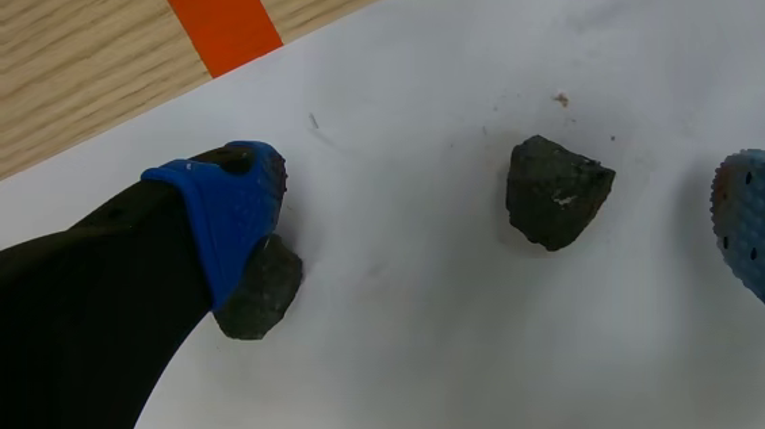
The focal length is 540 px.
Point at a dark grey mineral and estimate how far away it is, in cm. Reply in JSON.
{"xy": [558, 190], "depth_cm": 11.7}
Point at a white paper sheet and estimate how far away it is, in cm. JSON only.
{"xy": [440, 347], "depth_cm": 15.2}
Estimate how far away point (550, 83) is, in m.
0.125
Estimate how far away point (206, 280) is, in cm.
9.4
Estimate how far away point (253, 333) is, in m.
0.134
